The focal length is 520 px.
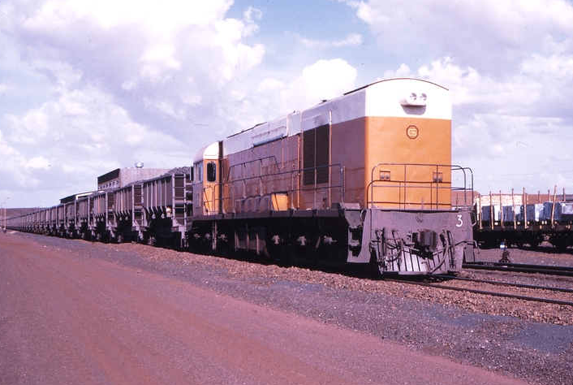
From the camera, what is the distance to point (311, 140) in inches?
534

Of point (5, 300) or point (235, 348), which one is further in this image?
point (5, 300)

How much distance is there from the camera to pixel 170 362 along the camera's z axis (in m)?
5.41

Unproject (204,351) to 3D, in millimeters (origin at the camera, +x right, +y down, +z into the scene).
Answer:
(-903, 1757, 5808)

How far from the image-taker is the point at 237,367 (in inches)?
207

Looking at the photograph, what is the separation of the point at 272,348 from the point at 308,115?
8744 mm

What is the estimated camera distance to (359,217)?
434 inches

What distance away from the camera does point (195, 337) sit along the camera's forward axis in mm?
6412

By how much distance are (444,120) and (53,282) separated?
9.60m

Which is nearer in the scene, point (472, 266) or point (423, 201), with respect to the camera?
point (423, 201)

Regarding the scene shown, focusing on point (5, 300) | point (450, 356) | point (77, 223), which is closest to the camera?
point (450, 356)

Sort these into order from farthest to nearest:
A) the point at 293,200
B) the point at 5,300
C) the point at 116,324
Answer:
1. the point at 293,200
2. the point at 5,300
3. the point at 116,324

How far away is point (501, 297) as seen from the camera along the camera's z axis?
944 centimetres

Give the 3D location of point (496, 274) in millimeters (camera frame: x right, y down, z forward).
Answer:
(5280, 2052, 13259)

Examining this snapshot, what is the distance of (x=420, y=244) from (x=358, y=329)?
14.1ft

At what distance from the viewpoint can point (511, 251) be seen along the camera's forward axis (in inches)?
881

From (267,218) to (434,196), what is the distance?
4995 millimetres

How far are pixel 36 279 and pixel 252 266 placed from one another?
537 centimetres

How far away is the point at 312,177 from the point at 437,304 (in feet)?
18.7

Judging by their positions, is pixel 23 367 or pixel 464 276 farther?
pixel 464 276

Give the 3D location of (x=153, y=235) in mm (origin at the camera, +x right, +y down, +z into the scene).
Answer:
(-6821, 2190, 26931)

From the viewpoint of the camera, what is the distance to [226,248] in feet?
61.2

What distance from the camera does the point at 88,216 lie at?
38568mm
